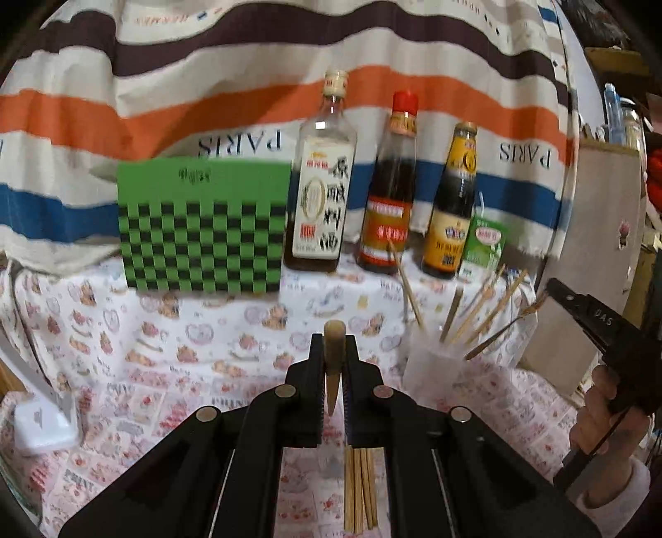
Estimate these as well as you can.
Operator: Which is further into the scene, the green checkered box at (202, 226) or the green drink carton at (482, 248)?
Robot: the green drink carton
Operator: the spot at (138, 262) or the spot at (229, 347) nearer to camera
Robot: the spot at (138, 262)
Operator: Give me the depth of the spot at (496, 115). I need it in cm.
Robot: 30.1 centimetres
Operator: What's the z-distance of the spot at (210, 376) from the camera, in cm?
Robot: 30.0 centimetres
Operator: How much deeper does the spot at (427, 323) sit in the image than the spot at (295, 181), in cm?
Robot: 7.4 centimetres
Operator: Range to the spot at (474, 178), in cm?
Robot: 30.3 centimetres
